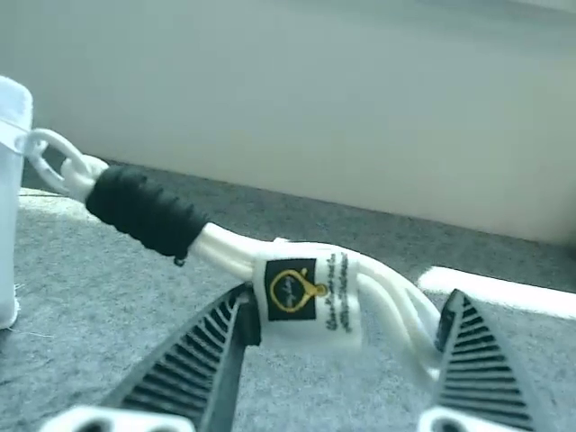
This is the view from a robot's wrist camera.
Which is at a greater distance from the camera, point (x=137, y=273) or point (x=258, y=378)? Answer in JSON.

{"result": "point (x=137, y=273)"}

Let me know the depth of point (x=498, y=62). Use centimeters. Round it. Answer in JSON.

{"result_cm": 40}

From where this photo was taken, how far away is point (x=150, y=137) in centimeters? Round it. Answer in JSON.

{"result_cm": 49}

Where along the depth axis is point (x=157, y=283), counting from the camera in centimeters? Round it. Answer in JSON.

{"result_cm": 33}

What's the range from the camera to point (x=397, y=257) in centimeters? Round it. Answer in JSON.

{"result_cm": 41}

